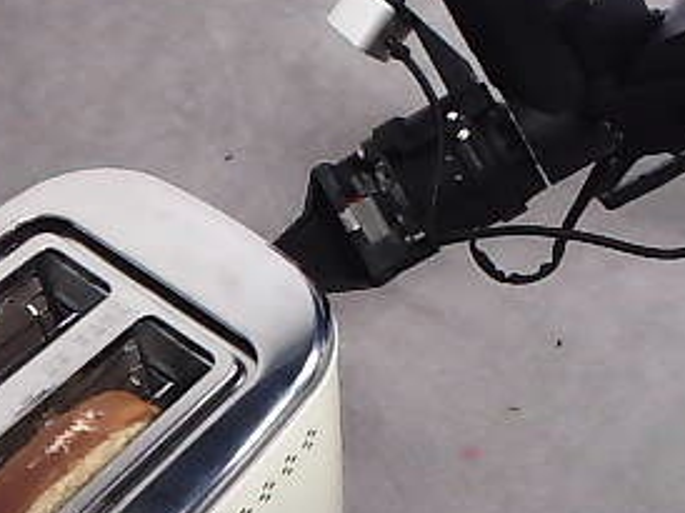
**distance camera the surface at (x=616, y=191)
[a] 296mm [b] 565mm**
b

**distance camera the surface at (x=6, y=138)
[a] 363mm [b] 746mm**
b

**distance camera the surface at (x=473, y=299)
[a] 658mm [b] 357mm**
a

